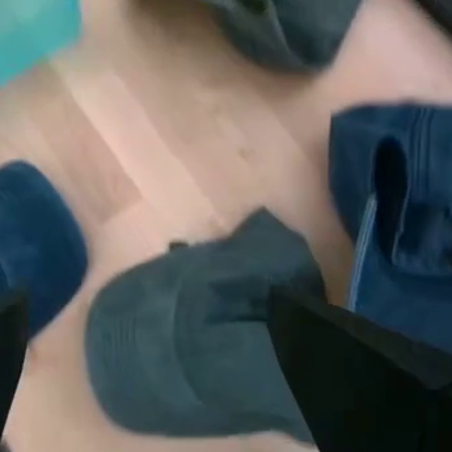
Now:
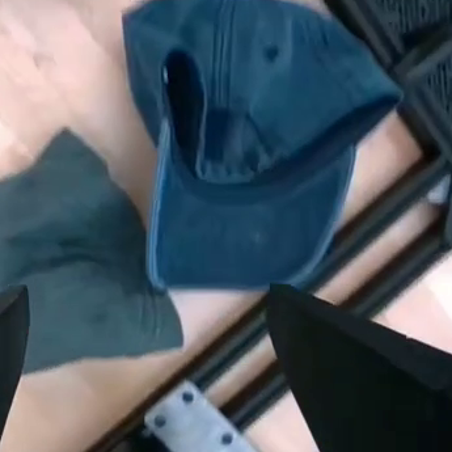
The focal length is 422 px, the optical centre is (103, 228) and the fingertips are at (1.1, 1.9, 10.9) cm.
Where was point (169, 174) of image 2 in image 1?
[369, 250]
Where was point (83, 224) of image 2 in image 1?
[274, 289]
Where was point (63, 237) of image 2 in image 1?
[254, 298]
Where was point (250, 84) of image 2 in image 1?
out of view
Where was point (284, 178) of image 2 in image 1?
out of view
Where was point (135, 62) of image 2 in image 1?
[340, 154]
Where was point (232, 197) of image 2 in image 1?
[431, 290]
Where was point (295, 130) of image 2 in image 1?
out of view
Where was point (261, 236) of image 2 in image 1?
out of view
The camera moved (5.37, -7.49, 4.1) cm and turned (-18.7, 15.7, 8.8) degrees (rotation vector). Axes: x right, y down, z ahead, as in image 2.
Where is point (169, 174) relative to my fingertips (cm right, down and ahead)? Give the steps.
Match in image 1: (369, 250)
Lens distortion: small
Corrected for the turn = (369, 250) rotated by (18.7, -15.7, -8.8) degrees = (226, 85)
Disparity in y = 85 − 174 = -89 px
Pixels from centre = 85 − 228 = -143 px
Depth = (focal length × move down − pixels from centre × move ahead) / disparity = (422 × (-7.49) − (-143) × 4.1) / (-89) = (-3160.78 − (-586.3)) / (-89) = -2574.48 / (-89) = 28.9 cm
Right of the camera = (x − centre x) × depth / focal length = (169 − 103) × 28.9 / 422 = 4.5 cm
Down from the camera = (y − centre y) × depth / focal length = (174 − 228) × 28.9 / 422 = -3.7 cm
From the fingertips = (right, down, depth) − fingertips = (4.5, -3.7, 28.9) − (1.1, 1.9, 10.9) = (3.4, -5.6, 18.0) cm
Between the fingers? no
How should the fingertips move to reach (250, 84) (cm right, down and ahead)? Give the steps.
Match in image 1: out of view, so can't triangulate
Depth by eye ≈ 31.0 cm
Right of the camera ≈ 10.9 cm
Down from the camera ≈ -10.7 cm
From the fingertips = (right, down, depth) − fingertips = (10.9, -10.7, 31.0) − (1.1, 1.9, 10.9) = (9.8, -12.6, 20.1) cm
Between the fingers? no
